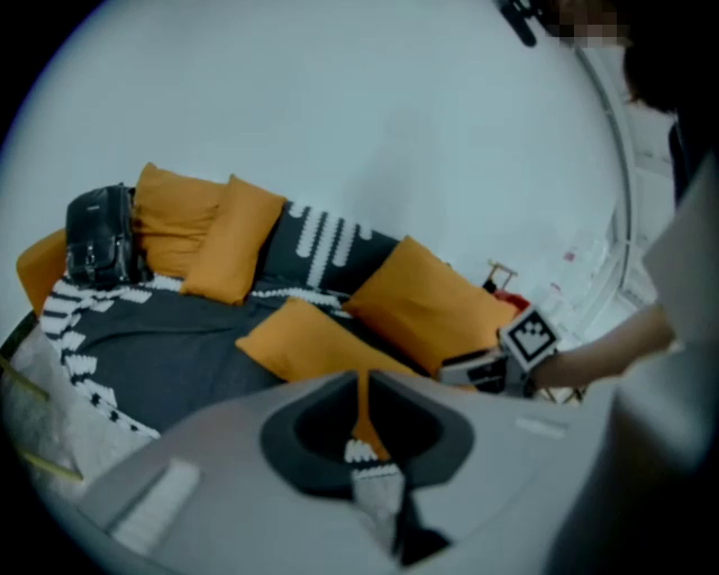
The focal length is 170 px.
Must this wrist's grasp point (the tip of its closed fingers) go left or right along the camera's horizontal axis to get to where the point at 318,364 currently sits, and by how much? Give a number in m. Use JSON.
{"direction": "left", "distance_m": 0.084}

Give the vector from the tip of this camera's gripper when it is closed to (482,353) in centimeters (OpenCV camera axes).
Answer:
(19.7, 5.6, 13.1)

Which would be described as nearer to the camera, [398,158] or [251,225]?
[251,225]

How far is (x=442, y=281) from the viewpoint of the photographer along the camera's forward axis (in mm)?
523

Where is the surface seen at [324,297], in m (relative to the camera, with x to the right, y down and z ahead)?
(-0.126, 0.028, 0.561)

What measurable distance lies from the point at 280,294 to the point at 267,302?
2.14 inches

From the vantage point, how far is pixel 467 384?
0.216m

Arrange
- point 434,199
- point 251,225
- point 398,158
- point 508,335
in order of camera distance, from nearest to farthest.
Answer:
point 508,335 < point 251,225 < point 398,158 < point 434,199

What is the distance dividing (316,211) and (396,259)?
1.107 feet

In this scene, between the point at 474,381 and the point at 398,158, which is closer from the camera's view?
the point at 474,381

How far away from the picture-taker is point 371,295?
535mm

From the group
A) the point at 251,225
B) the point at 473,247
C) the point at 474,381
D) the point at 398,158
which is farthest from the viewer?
the point at 473,247

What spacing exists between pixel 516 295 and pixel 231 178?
1064 mm

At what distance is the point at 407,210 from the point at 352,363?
60.3 cm

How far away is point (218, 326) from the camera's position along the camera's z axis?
33.3cm

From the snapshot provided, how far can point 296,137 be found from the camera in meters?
0.448

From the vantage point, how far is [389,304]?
0.504 metres

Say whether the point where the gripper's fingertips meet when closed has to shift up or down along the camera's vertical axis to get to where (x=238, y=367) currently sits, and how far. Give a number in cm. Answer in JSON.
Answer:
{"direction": "down", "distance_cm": 11.2}

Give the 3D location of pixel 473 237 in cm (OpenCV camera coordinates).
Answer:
(55.5, -25.5, 73.1)

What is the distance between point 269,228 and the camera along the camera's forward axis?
46.0 centimetres

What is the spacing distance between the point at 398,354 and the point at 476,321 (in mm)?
270

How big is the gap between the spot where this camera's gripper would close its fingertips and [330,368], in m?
0.198

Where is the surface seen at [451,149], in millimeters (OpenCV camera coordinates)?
(357, -555, 515)

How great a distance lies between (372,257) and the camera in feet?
2.077

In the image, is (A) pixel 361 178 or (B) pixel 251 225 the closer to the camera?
(B) pixel 251 225

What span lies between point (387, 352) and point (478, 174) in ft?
2.698

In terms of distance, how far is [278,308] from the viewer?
47.1 centimetres
